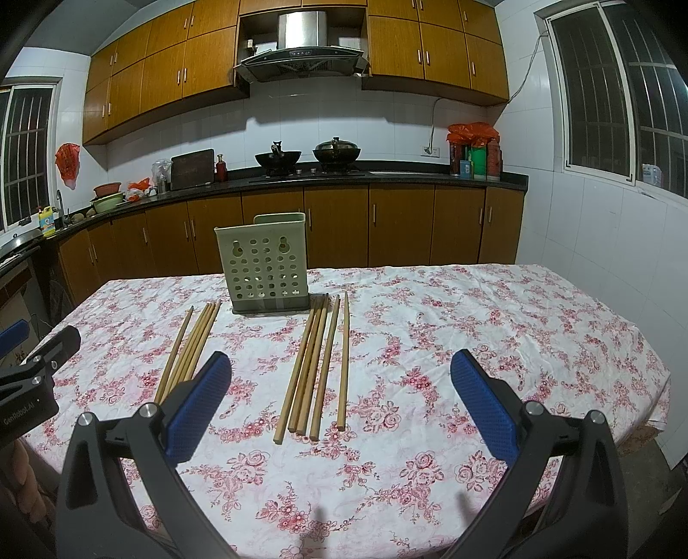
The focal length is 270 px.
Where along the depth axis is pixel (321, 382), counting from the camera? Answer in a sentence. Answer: The distance from the camera to pixel (321, 382) is 27.7 cm.
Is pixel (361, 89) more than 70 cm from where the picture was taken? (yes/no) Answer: Yes
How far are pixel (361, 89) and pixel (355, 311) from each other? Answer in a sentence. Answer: As the crow flies, pixel (361, 89) to pixel (355, 311) is 202.7 cm.
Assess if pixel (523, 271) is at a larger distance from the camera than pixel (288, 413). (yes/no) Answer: Yes
